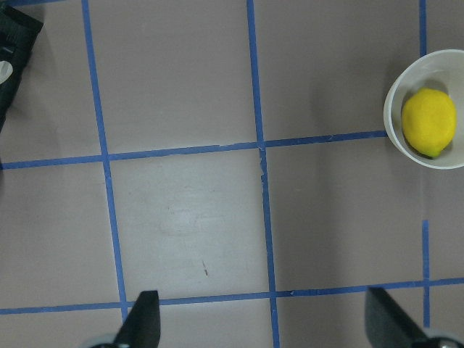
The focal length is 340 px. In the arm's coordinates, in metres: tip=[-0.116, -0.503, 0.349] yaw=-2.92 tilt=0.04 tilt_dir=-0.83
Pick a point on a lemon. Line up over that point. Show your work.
Lemon: pixel (429, 122)
Where the gripper would land: (249, 195)
Offset right in the picture ≈ 0.238 m
Offset up in the picture ≈ 0.099 m
Picture right, in the arm's axes = (cos(yaw), sin(yaw)) = (cos(-2.92), sin(-2.92)) = (-0.976, -0.220)
Picture up, in the arm's axes = (-sin(yaw), cos(yaw)) = (0.220, -0.976)
Move = offset right × picture right + offset up × picture up = 0.238 × (-0.976, -0.220) + 0.099 × (0.220, -0.976) = (-0.211, -0.149) m
Goal = tip + move = (-0.116, -0.503) + (-0.211, -0.149) = (-0.327, -0.652) m
Distance to move = √((-0.211)² + (-0.149)²) = 0.258 m
Lined up already (within 0.02 m)? 0.258 ≥ 0.02, so no
